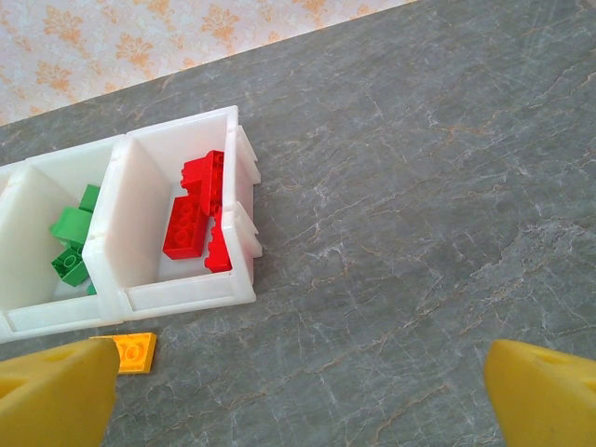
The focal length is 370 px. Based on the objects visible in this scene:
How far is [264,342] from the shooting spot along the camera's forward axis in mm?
300

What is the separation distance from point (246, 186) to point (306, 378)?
0.581 feet

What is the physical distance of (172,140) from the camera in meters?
0.364

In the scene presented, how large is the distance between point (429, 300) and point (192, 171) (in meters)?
0.260

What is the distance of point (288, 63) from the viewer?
0.506 metres

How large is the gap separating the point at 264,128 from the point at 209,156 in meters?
0.103

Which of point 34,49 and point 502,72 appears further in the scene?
point 34,49

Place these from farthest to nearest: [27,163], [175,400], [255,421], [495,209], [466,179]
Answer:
1. [27,163]
2. [466,179]
3. [495,209]
4. [175,400]
5. [255,421]

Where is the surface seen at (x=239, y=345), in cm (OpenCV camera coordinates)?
(-5.2, 10.4, 30.4)

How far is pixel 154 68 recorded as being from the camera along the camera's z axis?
58.4cm

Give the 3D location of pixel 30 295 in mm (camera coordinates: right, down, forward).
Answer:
(-264, 73, 350)

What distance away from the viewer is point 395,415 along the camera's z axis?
24.9 cm

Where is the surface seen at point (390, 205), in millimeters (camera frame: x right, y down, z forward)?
(83, -14, 342)

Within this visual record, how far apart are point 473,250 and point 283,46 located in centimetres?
40.4

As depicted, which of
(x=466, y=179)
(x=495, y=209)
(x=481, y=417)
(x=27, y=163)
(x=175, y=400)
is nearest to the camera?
(x=481, y=417)

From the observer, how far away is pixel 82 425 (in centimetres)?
7.9

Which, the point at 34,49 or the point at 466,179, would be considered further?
the point at 34,49

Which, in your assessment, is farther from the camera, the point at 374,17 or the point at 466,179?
the point at 374,17

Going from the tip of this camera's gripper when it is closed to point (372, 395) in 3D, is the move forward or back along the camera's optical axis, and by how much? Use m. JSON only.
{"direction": "forward", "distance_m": 0.166}

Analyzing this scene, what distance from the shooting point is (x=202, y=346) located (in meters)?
0.310

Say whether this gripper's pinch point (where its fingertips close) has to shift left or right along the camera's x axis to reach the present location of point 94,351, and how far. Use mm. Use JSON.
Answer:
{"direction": "left", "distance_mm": 48}

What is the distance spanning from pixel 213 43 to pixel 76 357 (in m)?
0.579

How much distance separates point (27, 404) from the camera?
0.064 meters

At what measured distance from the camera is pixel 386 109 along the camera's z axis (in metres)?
0.412

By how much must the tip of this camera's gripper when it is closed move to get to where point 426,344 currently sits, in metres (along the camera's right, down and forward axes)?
(0.093, 0.057, 0.176)

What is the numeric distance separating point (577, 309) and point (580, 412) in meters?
0.246

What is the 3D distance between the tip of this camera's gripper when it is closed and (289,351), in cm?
21.0
